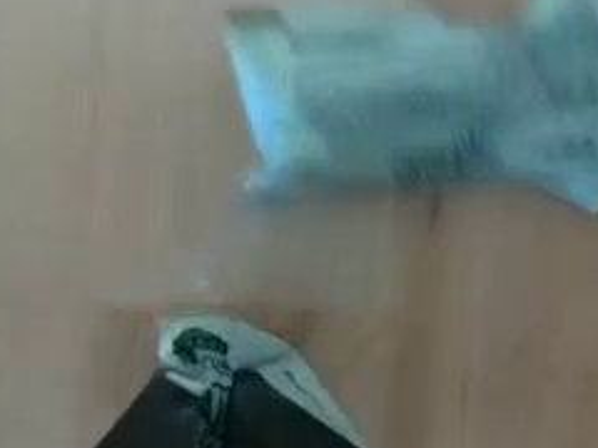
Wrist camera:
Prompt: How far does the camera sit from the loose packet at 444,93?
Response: 11.4 cm

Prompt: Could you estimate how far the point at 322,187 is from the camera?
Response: 11.8 cm

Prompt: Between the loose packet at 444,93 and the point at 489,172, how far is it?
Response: 1.4 cm

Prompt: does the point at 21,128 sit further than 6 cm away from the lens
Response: Yes

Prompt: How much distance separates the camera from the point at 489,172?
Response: 12.1 cm

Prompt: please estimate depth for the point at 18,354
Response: 11.2 cm

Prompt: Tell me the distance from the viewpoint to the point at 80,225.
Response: 11.3 cm

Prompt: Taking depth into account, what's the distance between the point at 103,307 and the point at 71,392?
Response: 1.4 cm

